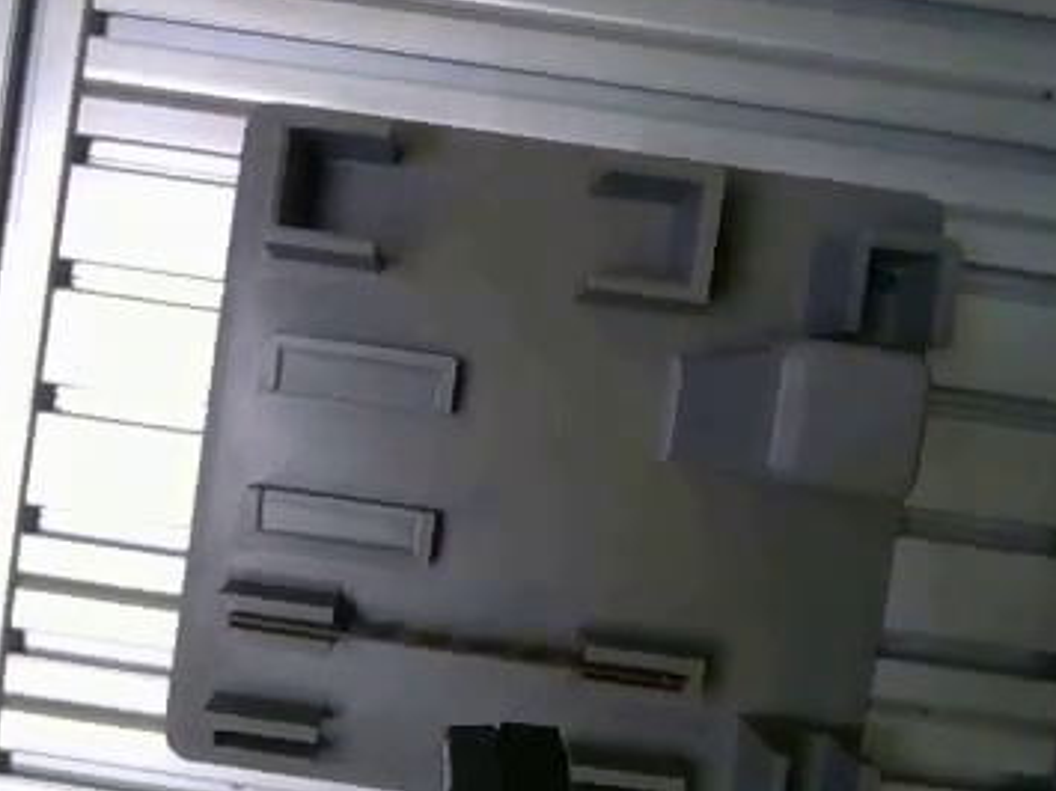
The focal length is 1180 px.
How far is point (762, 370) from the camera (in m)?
0.24
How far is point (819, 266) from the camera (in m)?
0.35
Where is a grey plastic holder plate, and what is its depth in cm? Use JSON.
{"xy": [453, 527], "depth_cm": 36.3}
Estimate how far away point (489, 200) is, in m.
0.36
